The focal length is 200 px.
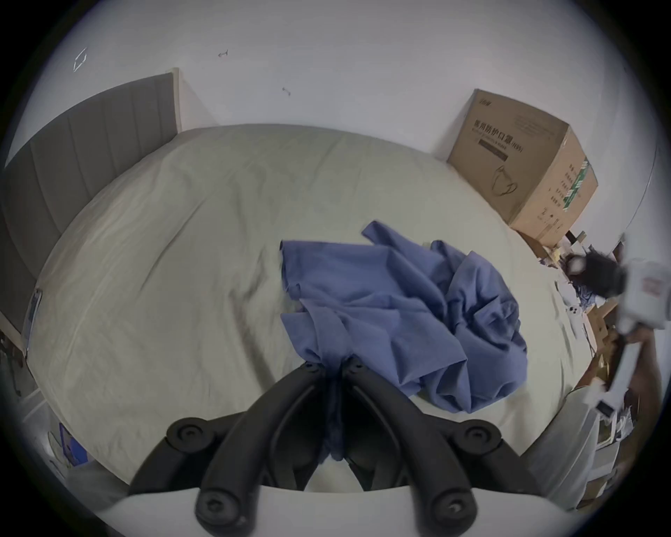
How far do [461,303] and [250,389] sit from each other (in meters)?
0.253

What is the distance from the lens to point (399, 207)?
399 mm

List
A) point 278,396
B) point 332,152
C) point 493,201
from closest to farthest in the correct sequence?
point 278,396 < point 332,152 < point 493,201

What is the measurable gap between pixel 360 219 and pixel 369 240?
2.12 inches

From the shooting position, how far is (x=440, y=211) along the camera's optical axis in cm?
44.1

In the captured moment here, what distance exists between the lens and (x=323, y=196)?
1.200 feet

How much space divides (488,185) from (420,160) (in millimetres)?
326

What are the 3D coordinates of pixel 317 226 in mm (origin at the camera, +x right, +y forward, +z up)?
(-29, 307, 67)

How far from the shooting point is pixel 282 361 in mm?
178

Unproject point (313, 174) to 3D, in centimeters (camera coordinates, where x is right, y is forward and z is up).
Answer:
(-5.2, 42.2, 21.7)

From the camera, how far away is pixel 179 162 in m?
0.405

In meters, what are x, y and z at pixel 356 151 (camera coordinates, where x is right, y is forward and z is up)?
(0.069, 0.599, 0.401)

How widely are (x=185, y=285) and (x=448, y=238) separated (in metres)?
0.460

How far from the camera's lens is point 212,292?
205mm

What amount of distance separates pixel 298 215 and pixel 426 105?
3.221 ft

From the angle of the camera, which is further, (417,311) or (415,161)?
(415,161)

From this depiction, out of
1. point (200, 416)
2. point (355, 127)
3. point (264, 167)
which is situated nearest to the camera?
point (200, 416)

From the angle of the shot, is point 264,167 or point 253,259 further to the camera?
point 264,167

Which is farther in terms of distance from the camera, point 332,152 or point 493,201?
point 493,201

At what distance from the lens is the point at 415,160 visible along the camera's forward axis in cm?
70.2

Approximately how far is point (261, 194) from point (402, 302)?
303mm

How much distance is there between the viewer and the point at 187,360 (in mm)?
152

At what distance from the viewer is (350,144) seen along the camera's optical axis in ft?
2.119
